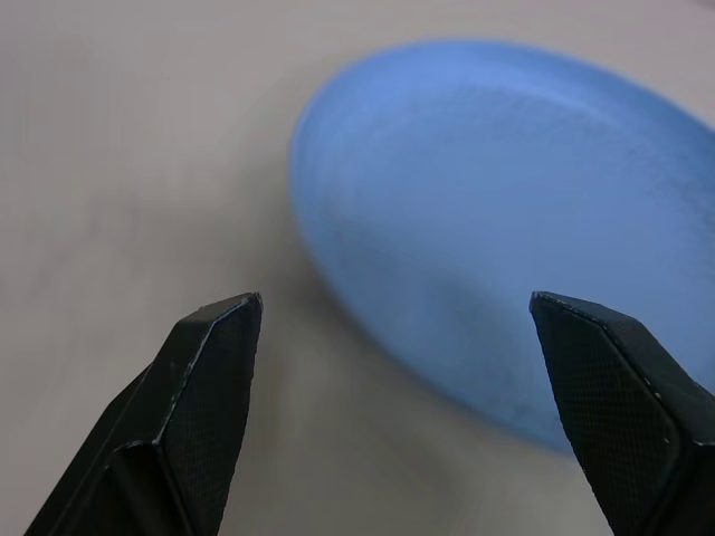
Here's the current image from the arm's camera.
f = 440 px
the surface at (397, 208) to the surface at (242, 201) straight line: 5.4 cm
spatial distance the surface at (159, 199) to the surface at (440, 121): 12.2 cm
the surface at (126, 193) / the surface at (450, 207) distance: 11.5 cm
depth at the surface at (440, 121): 19.6 cm
closer one (the surface at (450, 207), the surface at (89, 364)): The surface at (89, 364)
measured depth of the surface at (126, 193): 14.8 cm
